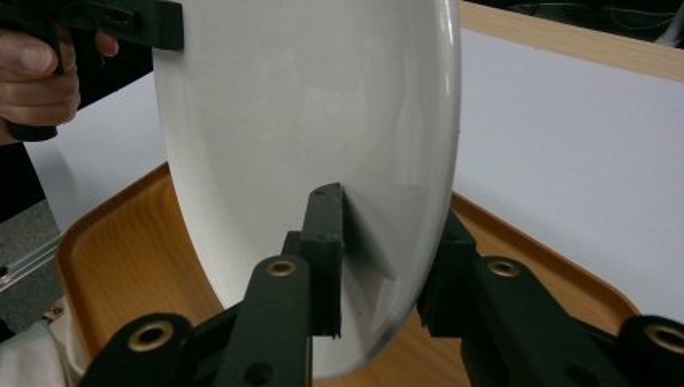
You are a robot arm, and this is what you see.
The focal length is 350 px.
Please give distance of the surface at (571, 263) from the surface at (354, 158). -> The distance is about 7.8 inches.
Compare the surface at (354, 158) with the surface at (471, 179): which one is closer to the camera? -> Looks like the surface at (354, 158).
Between the surface at (178, 168) and the surface at (605, 350), which is at greater depth? -> The surface at (178, 168), I'd say.
I need to know: is the surface at (333, 287) nearer the camera than the surface at (571, 263) is? Reply YES or NO. -> YES.
From this vantage point, how far off is the surface at (354, 36)? -> Somewhere near 3.3 inches.
Let me check the distance from the surface at (605, 350) to the surface at (333, 287). -> ~2.0 inches
